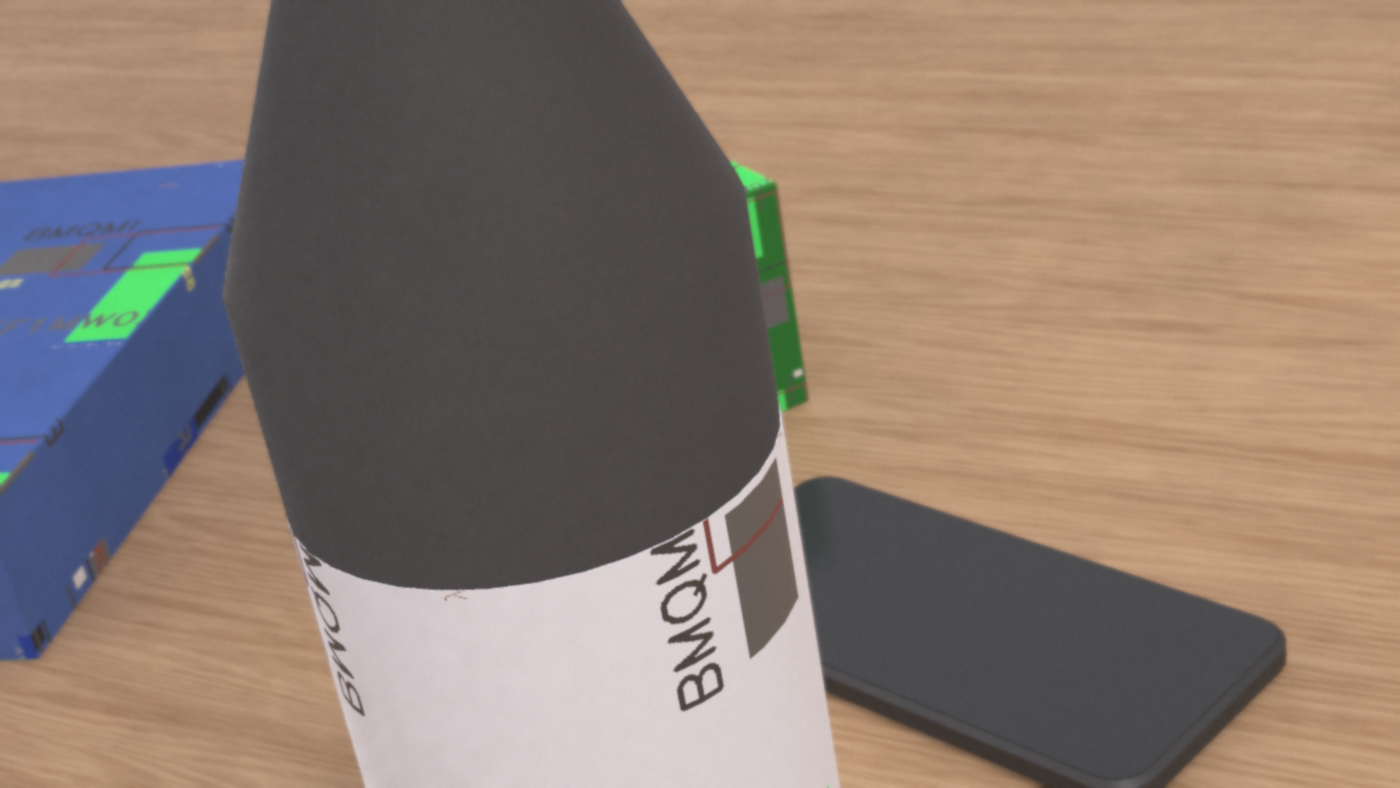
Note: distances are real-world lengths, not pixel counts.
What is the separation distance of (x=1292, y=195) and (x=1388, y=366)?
0.127 m

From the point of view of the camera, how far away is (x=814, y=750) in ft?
1.057

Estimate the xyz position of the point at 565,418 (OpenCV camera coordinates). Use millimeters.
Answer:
(-18, 3, 268)

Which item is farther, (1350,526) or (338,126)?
(1350,526)

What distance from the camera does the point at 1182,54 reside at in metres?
0.837

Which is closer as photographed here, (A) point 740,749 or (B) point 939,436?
(A) point 740,749

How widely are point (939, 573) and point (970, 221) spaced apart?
0.234 metres

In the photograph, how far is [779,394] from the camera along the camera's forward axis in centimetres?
62.0

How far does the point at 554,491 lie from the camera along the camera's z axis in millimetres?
272

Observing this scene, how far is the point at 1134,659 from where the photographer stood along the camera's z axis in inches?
18.72

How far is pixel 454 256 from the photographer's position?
261 mm

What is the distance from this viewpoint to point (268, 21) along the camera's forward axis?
0.900 ft

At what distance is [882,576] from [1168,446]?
0.336 feet

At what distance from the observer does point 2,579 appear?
553 mm

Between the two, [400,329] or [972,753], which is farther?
[972,753]

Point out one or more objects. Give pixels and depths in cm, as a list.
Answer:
- phone [1021, 643]: 48.8 cm

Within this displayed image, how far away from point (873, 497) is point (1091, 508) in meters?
0.058

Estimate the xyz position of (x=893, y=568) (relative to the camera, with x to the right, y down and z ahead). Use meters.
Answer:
(0.049, 0.045, 0.524)
